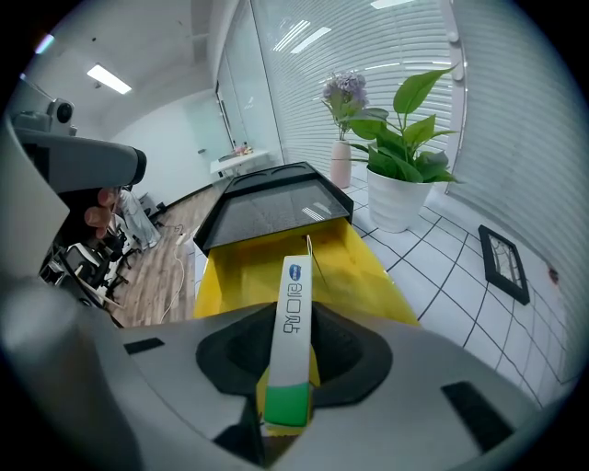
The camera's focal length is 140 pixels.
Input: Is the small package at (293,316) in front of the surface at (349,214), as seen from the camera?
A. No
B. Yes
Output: B
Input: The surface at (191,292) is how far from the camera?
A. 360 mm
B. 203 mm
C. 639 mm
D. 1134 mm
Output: D
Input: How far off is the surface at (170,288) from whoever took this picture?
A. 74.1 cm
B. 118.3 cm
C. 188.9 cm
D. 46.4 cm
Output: B
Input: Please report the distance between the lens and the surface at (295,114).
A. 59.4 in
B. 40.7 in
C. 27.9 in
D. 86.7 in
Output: C
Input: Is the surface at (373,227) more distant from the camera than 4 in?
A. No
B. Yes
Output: B
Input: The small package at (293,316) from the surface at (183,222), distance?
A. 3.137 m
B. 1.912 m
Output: A
